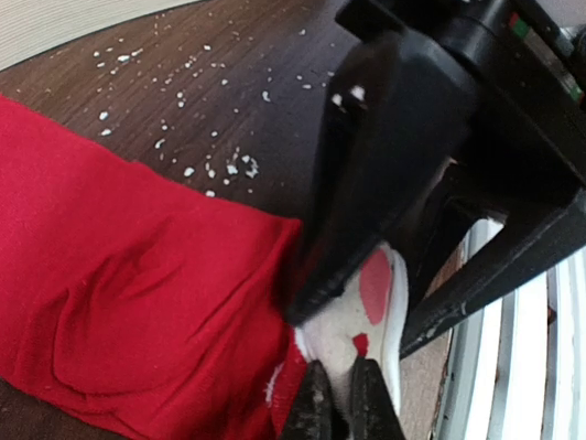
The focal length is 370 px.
(1) How far the fingers are from the red fabric at (x=126, y=310)?
Solution: approx 63 mm
